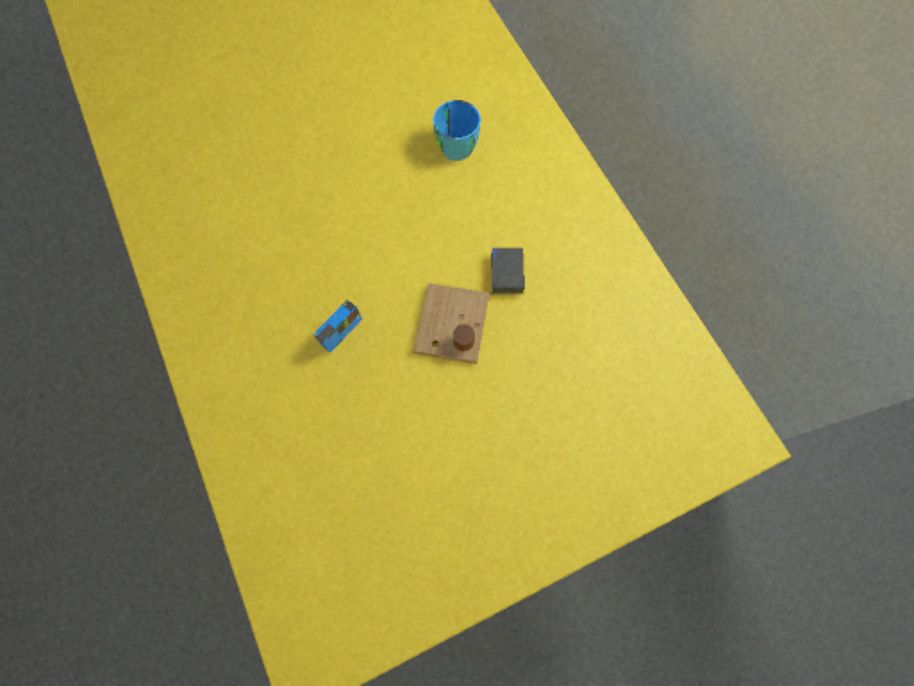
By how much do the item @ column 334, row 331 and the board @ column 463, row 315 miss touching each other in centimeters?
8
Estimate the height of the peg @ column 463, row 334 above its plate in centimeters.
3
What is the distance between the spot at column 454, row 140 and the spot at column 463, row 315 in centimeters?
25
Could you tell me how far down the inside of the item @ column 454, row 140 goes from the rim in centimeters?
6
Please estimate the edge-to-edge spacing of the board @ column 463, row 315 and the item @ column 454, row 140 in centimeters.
20
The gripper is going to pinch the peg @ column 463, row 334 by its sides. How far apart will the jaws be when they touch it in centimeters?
3
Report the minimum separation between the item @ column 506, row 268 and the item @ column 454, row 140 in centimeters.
15
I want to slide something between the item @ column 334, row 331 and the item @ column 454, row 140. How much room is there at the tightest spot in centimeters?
27
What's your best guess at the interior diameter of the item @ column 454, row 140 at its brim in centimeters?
6
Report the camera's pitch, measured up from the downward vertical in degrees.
19
